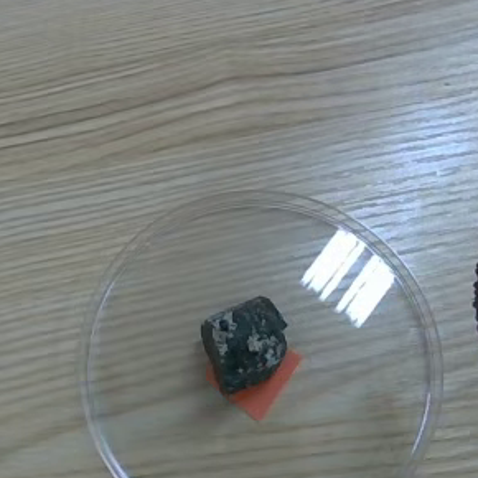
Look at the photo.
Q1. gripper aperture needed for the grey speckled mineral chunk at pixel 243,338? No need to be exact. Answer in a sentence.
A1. Measured across, the grey speckled mineral chunk at pixel 243,338 comes to 0.02 m.

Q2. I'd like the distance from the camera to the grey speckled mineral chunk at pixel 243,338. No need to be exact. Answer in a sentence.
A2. From the viewpoint of this photo, the grey speckled mineral chunk at pixel 243,338 is 0.16 m away.

